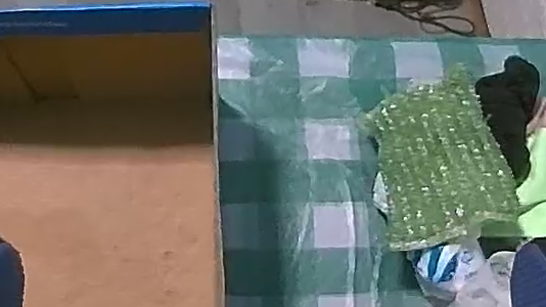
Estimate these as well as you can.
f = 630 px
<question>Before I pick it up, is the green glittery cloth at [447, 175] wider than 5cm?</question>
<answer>Yes</answer>
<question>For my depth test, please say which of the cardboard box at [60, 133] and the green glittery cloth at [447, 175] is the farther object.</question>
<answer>The cardboard box lies farther out.</answer>
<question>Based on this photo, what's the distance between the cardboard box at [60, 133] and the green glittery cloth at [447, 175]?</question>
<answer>About 25.2cm.</answer>
